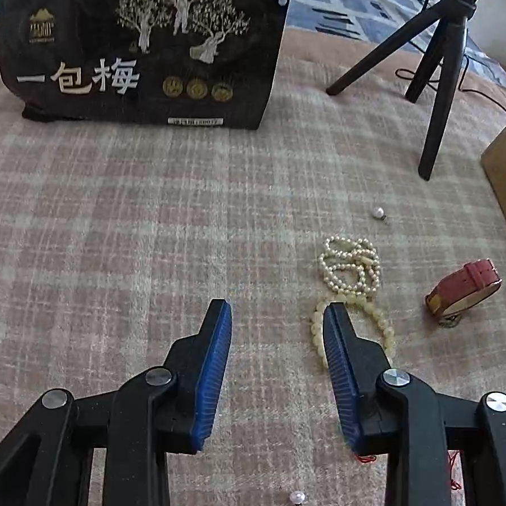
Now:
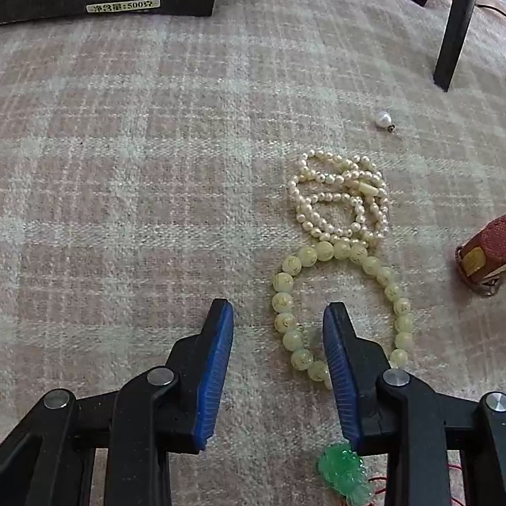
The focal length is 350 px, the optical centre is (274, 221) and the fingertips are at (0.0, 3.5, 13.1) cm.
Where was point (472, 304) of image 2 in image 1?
[438, 332]
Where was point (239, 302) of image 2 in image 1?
[292, 328]
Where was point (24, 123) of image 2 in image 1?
[138, 210]
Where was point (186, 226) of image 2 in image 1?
[258, 284]
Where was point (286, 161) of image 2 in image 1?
[316, 244]
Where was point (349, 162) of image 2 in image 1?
[355, 244]
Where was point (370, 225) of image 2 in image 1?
[368, 283]
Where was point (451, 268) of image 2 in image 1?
[423, 309]
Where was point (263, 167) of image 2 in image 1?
[302, 248]
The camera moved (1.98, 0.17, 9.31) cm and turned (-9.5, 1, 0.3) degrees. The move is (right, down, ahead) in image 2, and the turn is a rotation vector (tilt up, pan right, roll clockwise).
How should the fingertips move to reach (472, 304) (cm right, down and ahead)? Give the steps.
In image 1: (438, 332)
Lens distortion: large, but it mostly cancels out here
With the camera's turn undone = (438, 332) rotated by (9.5, -1, -0.3) degrees = (425, 269)
Shift in x = 425 - 472 = -47 px
Pixels from centre = 425 - 274 = 151 px
Depth = (focal length · move right - pixels from centre · move ahead) / shift = (350 · 1.98 - 151 · 9.31) / (-47) = (693 - 1405.81) / (-47) = -712.81 / (-47) = 15.2 cm
Right of the camera ≈ 9.9 cm
Down from the camera ≈ 4.2 cm
Offset = (right, down, depth) - fingertips = (9.9, 4.2, 15.2) - (0.0, 3.5, 13.1) = (9.9, 0.7, 2.1) cm
Between the fingers? no
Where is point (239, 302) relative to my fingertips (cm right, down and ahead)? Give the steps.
In image 1: (292, 328)
Lens distortion: small
With the camera's turn undone = (292, 328) rotated by (9.5, -1, -0.3) degrees = (286, 267)
Shift in x = 286 - 239 = 47 px
Pixels from centre = 286 - 274 = 12 px
Depth = (focal length · move right - pixels from centre · move ahead) / shift = (350 · 1.98 - 12 · 9.31) / 47 = (693 - 111.72) / 47 = 581.28 / 47 = 12.4 cm
Right of the camera = (x - centre x) · depth / focal length = (239 - 274) · 12.4 / 350 = -1.2 cm
Down from the camera = (y - centre y) · depth / focal length = (302 - 221) · 12.4 / 350 = 2.9 cm
Offset = (right, down, depth) - fingertips = (-1.2, 2.9, 12.4) - (0.0, 3.5, 13.1) = (-1.2, -0.6, -0.7) cm
Between the fingers? yes
